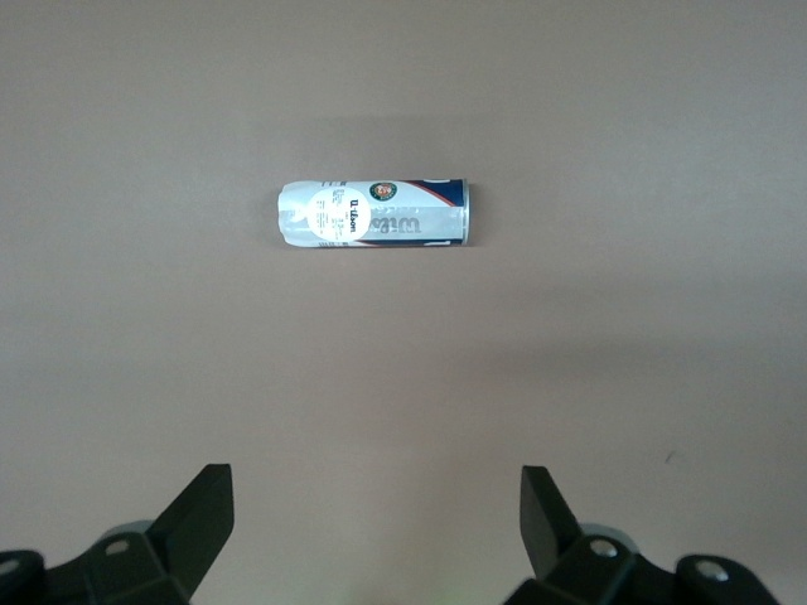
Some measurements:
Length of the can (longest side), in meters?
0.207
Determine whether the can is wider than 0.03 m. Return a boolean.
true
